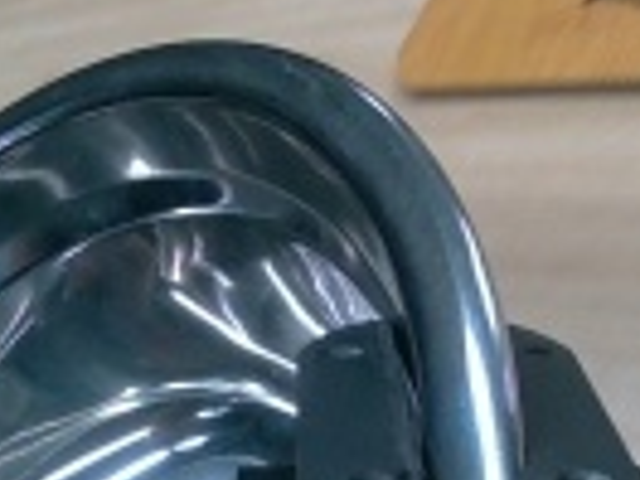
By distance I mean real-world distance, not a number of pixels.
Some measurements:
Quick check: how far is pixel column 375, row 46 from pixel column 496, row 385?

About 0.212 meters

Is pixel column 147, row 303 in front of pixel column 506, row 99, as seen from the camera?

Yep

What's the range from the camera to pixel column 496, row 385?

About 0.083 meters

